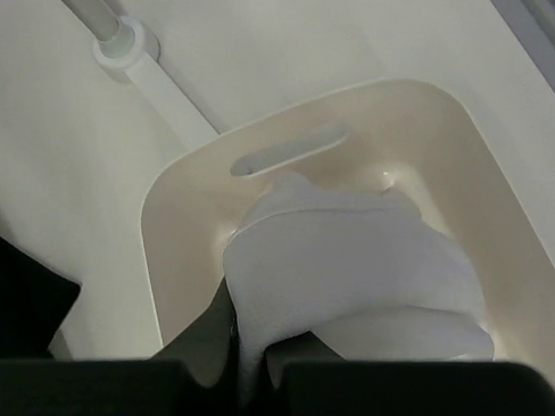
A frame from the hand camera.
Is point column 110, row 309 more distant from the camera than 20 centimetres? yep
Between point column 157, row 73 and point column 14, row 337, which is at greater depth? point column 157, row 73
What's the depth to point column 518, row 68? approx. 37.3 centimetres
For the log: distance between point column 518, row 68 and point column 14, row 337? approx. 45.4 centimetres
